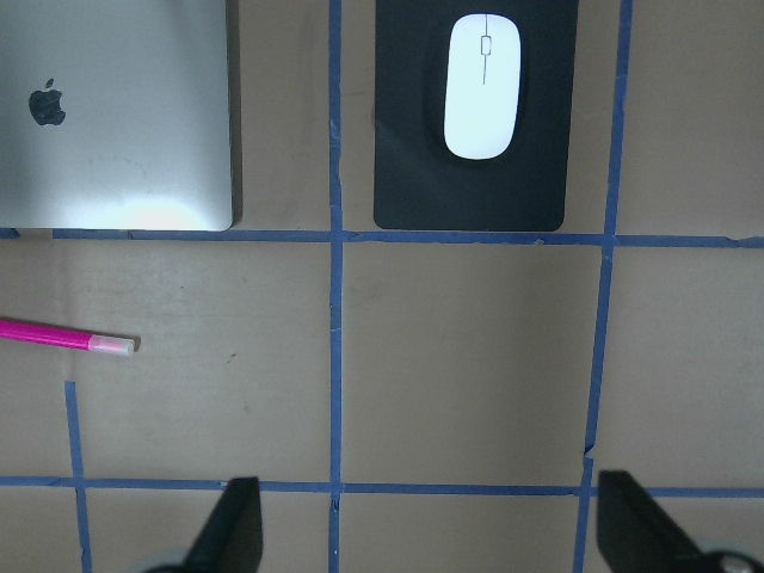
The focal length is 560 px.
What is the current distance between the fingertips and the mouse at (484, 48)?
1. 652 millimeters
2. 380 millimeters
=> 2.
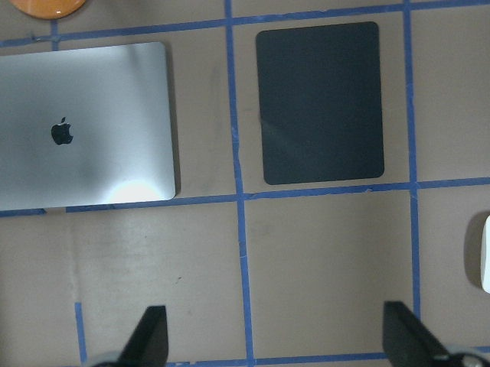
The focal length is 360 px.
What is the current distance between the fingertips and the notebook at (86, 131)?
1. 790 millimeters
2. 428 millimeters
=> 2.
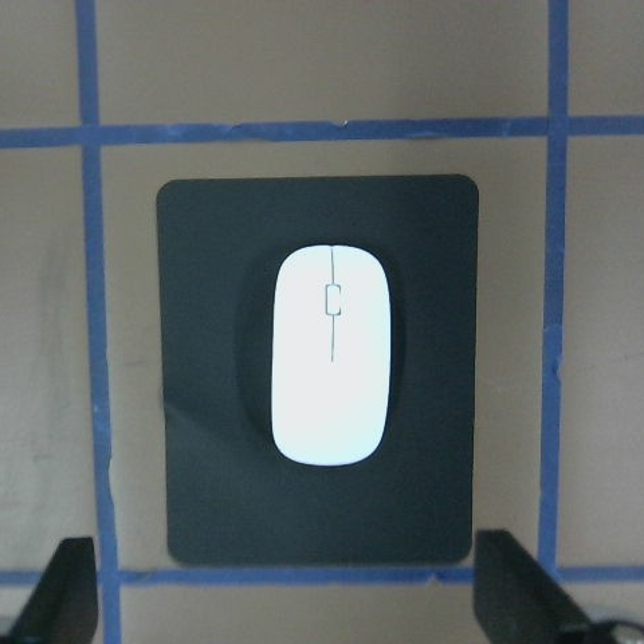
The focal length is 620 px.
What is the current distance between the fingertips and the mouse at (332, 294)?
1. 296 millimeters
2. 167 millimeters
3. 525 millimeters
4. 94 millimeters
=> 2.
